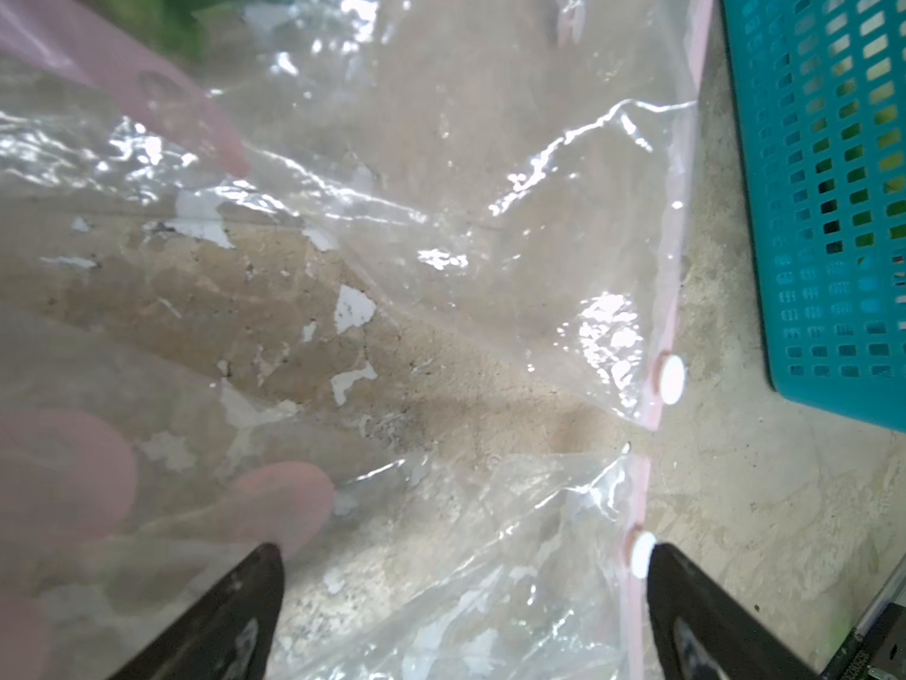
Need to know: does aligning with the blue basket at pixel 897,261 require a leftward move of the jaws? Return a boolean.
False

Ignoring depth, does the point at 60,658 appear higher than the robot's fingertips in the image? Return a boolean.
False.

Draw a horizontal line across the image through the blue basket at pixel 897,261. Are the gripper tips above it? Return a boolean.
False.

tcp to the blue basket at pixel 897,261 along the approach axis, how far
124 millimetres.

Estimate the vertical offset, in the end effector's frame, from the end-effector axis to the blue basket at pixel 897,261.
34 millimetres up.

